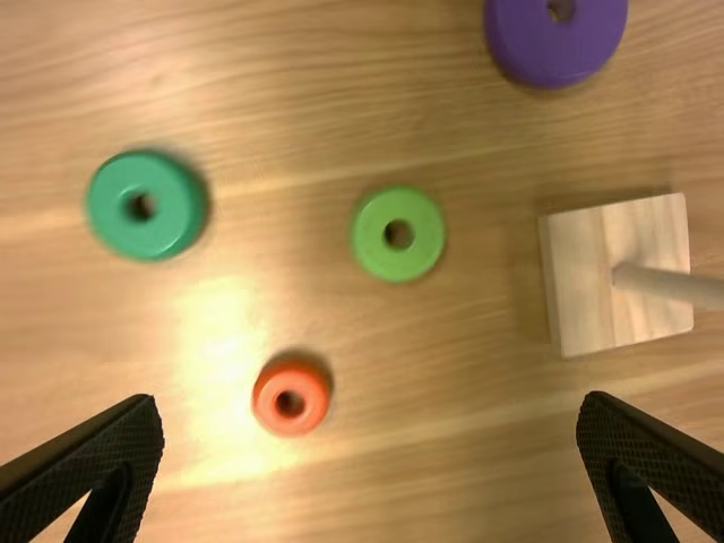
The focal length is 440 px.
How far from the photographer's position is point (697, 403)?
292mm

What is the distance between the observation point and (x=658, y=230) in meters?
0.251

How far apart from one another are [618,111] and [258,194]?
215 millimetres

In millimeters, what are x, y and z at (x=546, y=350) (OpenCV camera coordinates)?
(113, 51, 276)

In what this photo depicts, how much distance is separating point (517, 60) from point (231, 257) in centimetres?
18.8

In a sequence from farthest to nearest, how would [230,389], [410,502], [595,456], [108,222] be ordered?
[410,502] > [230,389] > [108,222] > [595,456]

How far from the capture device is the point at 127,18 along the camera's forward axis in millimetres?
226

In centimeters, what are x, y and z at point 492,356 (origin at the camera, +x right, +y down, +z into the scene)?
(7.8, 5.4, 27.3)

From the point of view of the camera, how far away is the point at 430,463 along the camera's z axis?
0.912ft

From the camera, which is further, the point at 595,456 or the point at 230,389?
the point at 230,389

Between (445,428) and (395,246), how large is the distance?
0.394 ft

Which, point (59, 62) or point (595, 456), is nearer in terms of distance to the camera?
point (595, 456)

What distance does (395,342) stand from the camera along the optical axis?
0.265 meters

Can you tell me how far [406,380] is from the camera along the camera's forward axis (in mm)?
269

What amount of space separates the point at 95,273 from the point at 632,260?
0.303m

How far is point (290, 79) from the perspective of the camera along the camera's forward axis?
0.781 ft

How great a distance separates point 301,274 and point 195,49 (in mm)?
132

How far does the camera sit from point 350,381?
0.871 feet

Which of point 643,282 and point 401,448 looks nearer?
point 643,282

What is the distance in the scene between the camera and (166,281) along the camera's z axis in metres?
0.247

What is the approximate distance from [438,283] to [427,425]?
0.090 m

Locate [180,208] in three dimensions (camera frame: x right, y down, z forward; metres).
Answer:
(-0.094, -0.031, 0.223)

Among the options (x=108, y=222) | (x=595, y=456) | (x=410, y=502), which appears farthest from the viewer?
(x=410, y=502)
